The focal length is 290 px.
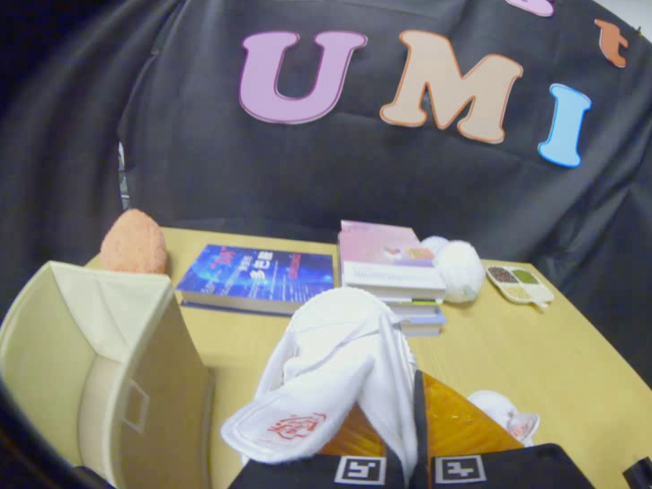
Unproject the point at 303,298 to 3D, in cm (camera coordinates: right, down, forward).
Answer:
(-3.7, 9.4, 44.7)

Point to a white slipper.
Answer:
(330, 370)

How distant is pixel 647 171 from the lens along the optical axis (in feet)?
1.721

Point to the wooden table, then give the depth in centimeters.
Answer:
(546, 370), 32.5 centimeters

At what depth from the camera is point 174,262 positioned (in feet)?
1.905

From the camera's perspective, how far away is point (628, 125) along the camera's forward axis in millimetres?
518

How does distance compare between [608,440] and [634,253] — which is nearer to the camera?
[608,440]

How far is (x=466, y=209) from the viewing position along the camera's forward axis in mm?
743

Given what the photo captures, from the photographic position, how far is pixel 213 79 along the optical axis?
2.026 ft

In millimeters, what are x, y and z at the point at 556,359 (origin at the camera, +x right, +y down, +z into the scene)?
(375, 224, 348)

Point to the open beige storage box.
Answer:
(96, 361)

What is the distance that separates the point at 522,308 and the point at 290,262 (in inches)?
19.43

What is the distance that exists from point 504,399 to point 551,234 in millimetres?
742

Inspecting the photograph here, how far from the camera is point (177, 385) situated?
0.220 meters

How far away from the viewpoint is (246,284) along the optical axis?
0.465 metres

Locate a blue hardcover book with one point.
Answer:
(256,278)

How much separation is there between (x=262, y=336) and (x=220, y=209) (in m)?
0.494

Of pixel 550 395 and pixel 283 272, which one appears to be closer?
pixel 550 395

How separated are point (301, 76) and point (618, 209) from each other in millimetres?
1123

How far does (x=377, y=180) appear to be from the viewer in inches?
28.58
